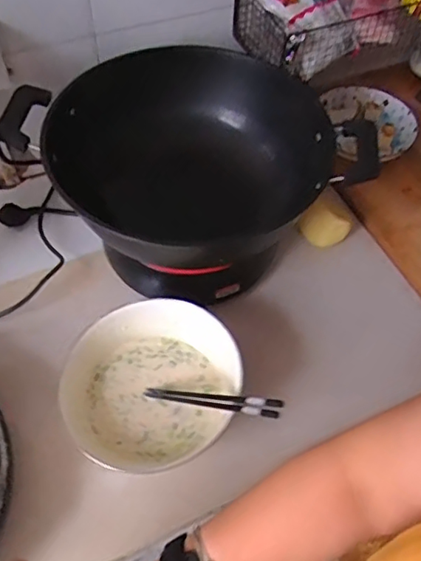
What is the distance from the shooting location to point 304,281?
2.742 ft

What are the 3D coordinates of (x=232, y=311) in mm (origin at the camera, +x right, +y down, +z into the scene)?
(30, 42, 738)

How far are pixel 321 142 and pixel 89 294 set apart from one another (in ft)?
1.227

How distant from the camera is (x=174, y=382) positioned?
2.162 feet

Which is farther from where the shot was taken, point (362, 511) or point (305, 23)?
point (305, 23)

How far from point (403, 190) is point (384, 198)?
1.47 inches

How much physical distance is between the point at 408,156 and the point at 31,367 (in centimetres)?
68.5

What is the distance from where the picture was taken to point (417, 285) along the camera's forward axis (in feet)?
2.583

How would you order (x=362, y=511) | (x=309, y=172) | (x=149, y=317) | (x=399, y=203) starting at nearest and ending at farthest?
(x=362, y=511) → (x=149, y=317) → (x=309, y=172) → (x=399, y=203)

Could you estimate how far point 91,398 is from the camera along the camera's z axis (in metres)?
0.650

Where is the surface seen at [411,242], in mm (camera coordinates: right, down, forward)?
(301, -57, 813)

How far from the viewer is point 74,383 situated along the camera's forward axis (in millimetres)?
653

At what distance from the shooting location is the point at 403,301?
31.58 inches

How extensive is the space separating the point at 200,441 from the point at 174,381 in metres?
0.079

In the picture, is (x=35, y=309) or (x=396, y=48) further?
(x=396, y=48)

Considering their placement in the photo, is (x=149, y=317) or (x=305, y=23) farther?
(x=305, y=23)

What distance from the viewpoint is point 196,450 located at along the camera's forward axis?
617mm

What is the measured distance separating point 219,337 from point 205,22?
514mm

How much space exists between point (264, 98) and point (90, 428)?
47.0 cm

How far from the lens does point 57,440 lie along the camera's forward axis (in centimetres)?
66.1

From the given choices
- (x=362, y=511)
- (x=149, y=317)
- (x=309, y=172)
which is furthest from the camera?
(x=309, y=172)

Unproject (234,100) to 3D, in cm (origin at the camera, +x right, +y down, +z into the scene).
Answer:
(3.3, -24.5, 75.1)

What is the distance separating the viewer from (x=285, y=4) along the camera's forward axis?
773mm
